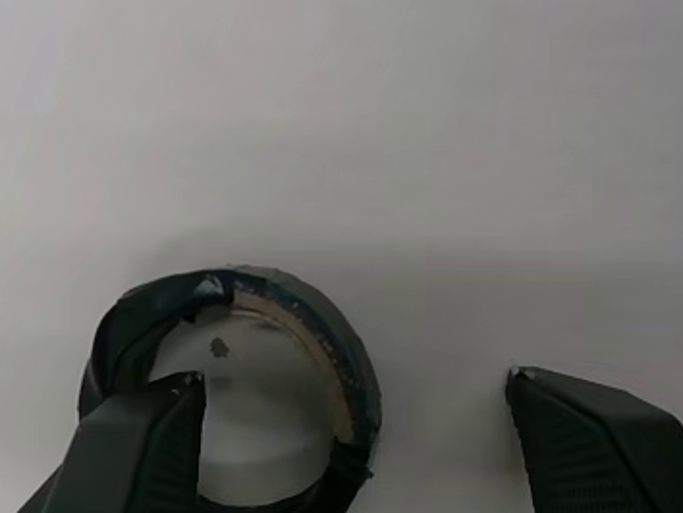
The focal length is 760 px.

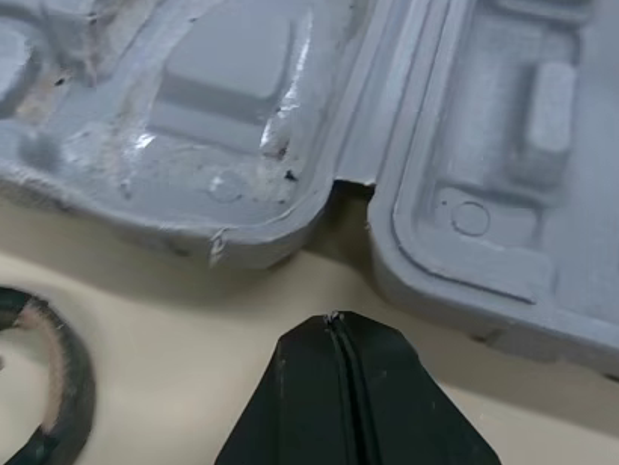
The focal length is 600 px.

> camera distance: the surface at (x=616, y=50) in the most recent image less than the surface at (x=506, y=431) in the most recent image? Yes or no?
no
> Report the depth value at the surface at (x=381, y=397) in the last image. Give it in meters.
0.067 m
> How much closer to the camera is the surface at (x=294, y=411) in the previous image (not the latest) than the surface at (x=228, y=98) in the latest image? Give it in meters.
0.024 m
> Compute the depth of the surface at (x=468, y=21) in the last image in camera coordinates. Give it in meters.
0.127 m
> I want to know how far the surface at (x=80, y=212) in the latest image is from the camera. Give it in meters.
0.107 m
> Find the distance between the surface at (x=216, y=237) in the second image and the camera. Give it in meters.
0.098 m
